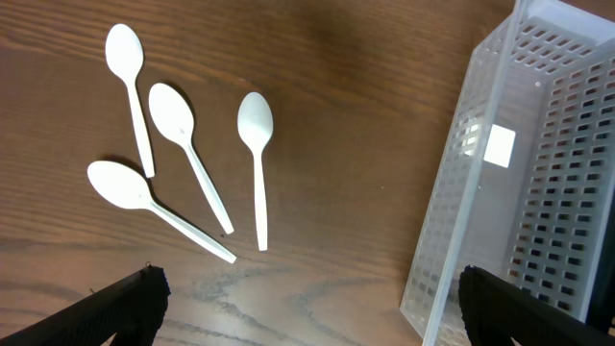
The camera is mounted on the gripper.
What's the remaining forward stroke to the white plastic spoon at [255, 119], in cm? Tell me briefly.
About 25.3 cm.

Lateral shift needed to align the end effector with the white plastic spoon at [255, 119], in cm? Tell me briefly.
It's 5.8 cm to the left.

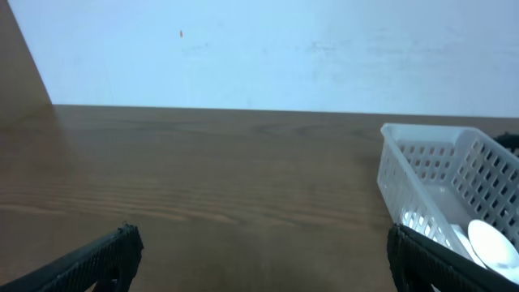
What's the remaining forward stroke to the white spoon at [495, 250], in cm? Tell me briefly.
About 13.0 cm.

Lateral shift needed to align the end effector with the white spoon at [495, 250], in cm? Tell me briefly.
It's 24.8 cm to the right.

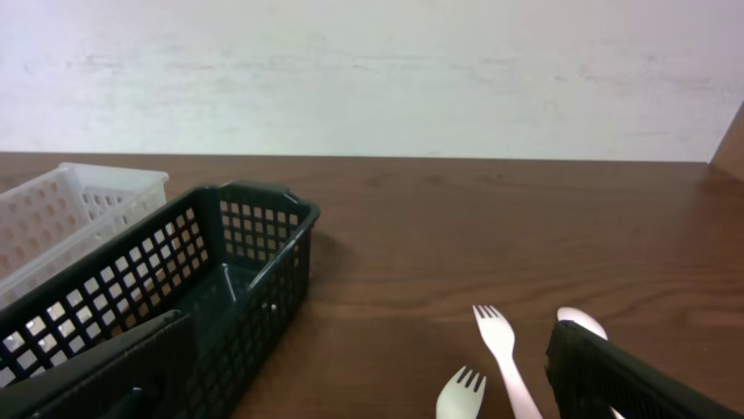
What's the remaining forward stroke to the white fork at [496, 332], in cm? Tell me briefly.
About 16.6 cm.

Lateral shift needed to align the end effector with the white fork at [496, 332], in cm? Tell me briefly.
It's 10.3 cm to the right.

